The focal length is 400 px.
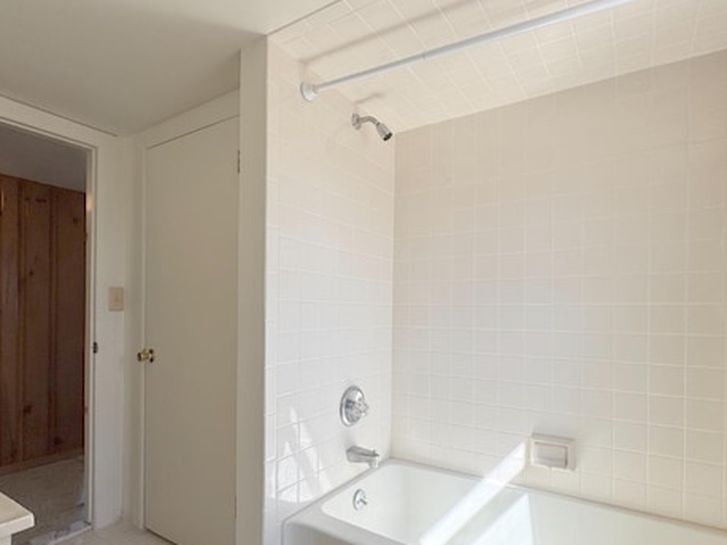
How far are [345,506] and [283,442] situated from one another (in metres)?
0.44

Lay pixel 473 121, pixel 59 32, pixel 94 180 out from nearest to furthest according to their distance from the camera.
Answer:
1. pixel 59 32
2. pixel 473 121
3. pixel 94 180

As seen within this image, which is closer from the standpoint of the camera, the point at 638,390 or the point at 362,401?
the point at 638,390

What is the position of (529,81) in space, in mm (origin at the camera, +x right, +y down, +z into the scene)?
(685, -763, 1688)

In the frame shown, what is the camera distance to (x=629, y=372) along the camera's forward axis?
4.78 feet

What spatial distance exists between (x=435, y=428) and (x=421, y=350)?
1.28ft

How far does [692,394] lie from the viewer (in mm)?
1339

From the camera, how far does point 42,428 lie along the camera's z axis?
3.13 metres

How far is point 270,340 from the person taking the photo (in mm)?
1443

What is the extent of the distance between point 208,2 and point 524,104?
1275mm

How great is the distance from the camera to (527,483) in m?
1.62

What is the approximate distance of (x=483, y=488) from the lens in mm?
1684

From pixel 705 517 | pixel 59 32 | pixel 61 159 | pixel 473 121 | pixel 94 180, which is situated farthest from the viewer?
pixel 61 159

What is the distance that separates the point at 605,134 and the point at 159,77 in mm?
1853

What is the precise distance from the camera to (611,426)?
4.81ft

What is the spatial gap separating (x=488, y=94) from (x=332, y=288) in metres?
1.07

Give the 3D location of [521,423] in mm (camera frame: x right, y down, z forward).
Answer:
(700, 672, 1661)

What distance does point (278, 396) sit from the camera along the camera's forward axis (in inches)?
57.1

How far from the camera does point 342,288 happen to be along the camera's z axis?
179 centimetres

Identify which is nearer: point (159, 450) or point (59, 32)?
point (59, 32)

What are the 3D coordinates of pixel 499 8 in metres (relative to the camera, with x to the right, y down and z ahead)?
(0.44, -0.82, 1.34)

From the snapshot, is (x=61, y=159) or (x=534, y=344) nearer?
(x=534, y=344)

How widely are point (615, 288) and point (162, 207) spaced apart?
2178 millimetres
